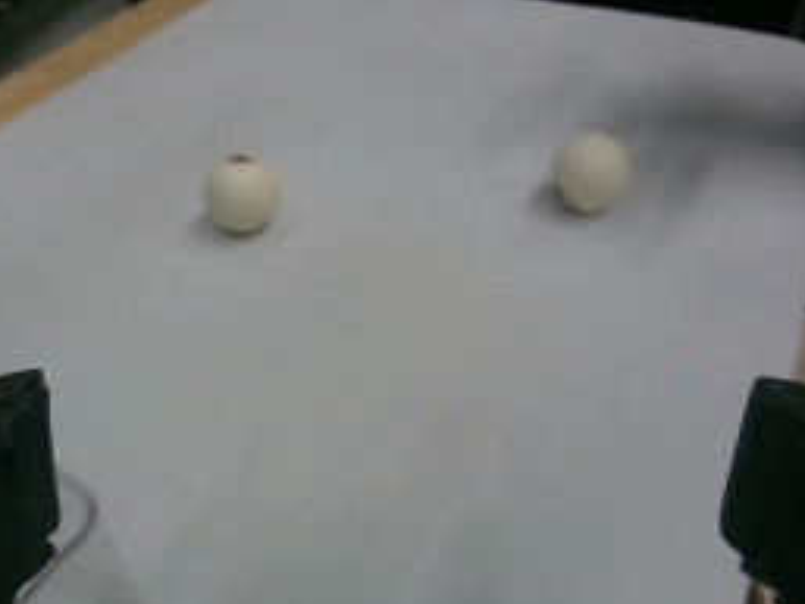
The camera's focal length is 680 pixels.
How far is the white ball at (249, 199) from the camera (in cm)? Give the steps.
Physical size ≈ 3.9 cm
Opposite edges: (207, 178), (274, 212)
Apparent size = sqrt((274 - 207)^2 + (212 - 178)^2) = 75 px
Distance from the camera = focal length * physical size / apparent size = 680 * 3.9 / 75 = 35.4 cm
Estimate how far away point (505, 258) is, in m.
0.35
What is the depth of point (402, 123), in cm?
44.6
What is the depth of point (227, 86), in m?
0.49
